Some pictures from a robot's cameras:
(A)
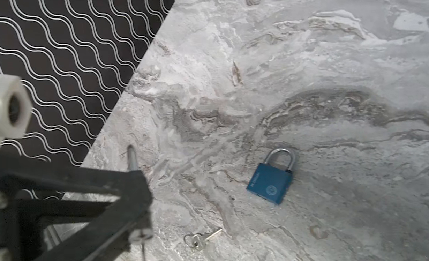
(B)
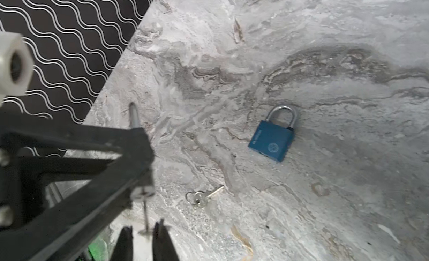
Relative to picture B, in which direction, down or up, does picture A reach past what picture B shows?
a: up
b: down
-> a
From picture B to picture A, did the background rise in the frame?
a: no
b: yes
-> a
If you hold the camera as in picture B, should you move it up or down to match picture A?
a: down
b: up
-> b
